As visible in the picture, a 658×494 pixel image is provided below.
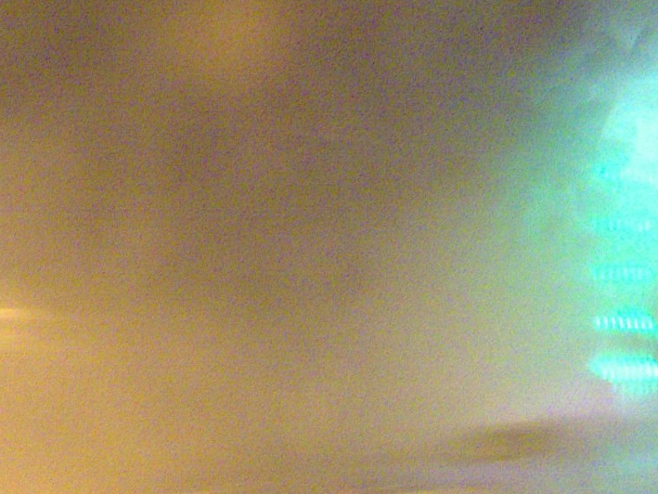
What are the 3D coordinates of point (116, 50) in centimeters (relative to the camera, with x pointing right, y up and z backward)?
(-156, 138, -660)

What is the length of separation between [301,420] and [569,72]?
8016mm

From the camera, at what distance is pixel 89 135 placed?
21.5ft

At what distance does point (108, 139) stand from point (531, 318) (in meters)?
4.69

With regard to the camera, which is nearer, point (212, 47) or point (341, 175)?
point (212, 47)

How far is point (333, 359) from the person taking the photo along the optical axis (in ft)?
25.8

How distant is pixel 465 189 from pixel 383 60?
5.00ft

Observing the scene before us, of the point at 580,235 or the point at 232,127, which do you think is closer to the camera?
the point at 232,127

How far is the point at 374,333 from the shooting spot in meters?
8.07

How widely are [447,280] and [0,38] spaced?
180 inches

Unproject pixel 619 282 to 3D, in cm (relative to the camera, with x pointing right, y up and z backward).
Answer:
(332, -41, -1101)

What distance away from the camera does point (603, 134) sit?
978cm

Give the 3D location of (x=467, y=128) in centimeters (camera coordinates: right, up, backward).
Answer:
(126, 106, -876)

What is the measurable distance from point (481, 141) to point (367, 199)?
1.51m

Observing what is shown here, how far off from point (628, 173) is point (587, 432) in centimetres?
342

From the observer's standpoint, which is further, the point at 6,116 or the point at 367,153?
the point at 367,153

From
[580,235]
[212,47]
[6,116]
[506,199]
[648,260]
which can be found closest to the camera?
[6,116]

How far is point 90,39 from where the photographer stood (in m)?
6.49

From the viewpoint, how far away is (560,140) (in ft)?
31.3

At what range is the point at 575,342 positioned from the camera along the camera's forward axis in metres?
9.66

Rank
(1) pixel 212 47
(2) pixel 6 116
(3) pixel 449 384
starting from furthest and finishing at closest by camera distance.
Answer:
(3) pixel 449 384 > (1) pixel 212 47 > (2) pixel 6 116

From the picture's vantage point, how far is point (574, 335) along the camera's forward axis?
9.53 metres

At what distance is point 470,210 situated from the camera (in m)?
8.82
